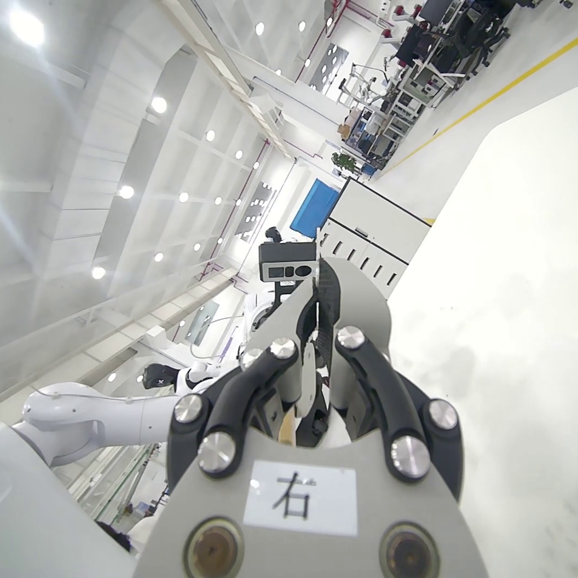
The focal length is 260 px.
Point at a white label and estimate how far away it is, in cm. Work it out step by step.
Position in the image: (289, 496)
Endpoints: (248, 492), (356, 503)
Span in pixels = sqrt((356 - 248)^2 + (503 - 492)^2) = 109 px
True span: about 2.4 cm
Distance from the camera = focal length * true span / span in pixels = 260 * 2.4 / 109 = 5.7 cm
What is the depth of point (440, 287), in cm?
41.6
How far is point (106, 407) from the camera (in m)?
0.496
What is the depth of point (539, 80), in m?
1.824
